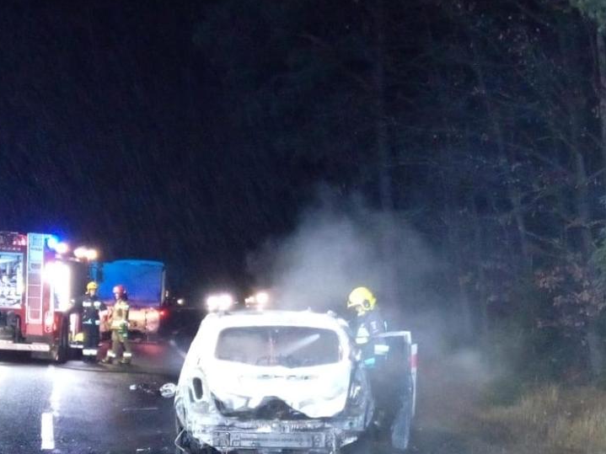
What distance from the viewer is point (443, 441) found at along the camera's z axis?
14.8m

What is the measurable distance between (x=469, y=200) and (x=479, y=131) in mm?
4661

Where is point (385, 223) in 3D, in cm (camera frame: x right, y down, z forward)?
(215, -9, 3468)

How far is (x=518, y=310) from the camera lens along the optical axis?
27.2 metres

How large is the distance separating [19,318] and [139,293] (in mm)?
15095

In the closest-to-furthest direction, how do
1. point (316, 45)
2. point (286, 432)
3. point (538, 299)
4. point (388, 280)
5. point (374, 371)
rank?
point (286, 432)
point (374, 371)
point (538, 299)
point (316, 45)
point (388, 280)

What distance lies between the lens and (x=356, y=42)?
30.6m

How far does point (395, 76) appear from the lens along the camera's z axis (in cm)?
3204

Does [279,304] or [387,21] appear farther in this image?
[279,304]

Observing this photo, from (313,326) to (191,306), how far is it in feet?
214

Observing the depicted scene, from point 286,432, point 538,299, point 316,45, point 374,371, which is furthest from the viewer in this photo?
point 316,45

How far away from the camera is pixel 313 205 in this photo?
4491cm

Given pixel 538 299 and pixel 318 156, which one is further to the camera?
pixel 318 156

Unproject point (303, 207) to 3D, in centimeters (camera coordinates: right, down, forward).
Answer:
(1, -67, 4642)

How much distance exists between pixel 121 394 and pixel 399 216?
17.1m

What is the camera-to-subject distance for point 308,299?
39910 millimetres

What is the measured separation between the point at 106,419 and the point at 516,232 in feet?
57.4

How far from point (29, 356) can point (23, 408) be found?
1264 cm

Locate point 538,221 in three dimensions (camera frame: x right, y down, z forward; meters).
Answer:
(5.44, -0.14, 30.74)

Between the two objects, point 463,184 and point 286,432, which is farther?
point 463,184

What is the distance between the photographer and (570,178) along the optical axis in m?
23.1

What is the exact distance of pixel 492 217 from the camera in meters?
26.1

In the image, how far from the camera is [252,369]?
37.4 ft
